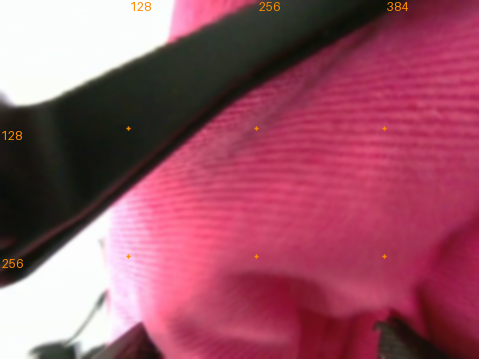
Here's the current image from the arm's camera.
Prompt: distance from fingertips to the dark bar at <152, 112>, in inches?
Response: 2.7 inches

